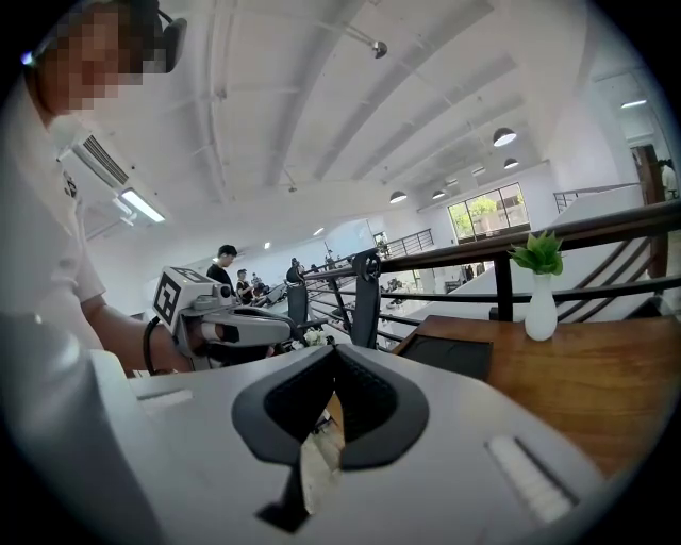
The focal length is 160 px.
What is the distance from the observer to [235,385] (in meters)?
0.048

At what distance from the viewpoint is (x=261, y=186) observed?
3.910 metres

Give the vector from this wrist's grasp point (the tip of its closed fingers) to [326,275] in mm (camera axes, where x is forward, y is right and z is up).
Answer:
(1648, -110, -31)

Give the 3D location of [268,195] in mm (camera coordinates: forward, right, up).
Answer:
(4158, -1931, 2049)

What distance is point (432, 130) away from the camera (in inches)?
120.15

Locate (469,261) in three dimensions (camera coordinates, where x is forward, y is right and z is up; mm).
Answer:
(542, 536, 25)

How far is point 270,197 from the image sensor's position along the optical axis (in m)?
4.204

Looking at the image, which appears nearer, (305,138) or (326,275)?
(326,275)

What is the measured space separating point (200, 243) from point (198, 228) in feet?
1.354

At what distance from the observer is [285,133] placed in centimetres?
248.7

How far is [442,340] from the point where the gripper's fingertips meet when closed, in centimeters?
48.0

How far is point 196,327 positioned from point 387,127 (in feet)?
15.214

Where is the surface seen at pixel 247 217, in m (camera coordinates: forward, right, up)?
(4.077, -2.501, 1.395)

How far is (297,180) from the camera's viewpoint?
4.319m

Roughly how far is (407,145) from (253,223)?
15.819 ft

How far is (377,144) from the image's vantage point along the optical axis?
3.595 m

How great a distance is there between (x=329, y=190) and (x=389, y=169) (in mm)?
2189

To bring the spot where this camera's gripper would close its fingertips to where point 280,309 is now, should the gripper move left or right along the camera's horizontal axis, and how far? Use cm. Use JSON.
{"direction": "left", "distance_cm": 85.0}

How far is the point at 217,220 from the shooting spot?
12.220 feet

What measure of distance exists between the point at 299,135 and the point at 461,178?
18.470ft

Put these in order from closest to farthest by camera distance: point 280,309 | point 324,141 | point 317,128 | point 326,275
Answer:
point 326,275, point 280,309, point 317,128, point 324,141

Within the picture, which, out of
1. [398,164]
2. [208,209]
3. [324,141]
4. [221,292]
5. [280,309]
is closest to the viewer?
[221,292]

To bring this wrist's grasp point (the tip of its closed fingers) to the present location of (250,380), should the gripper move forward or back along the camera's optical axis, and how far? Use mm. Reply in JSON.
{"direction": "back", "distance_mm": 54}

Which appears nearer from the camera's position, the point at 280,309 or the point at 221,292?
the point at 221,292

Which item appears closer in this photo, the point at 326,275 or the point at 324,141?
the point at 326,275

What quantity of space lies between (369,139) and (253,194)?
11.103 feet

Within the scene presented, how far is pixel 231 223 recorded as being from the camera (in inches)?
154.29
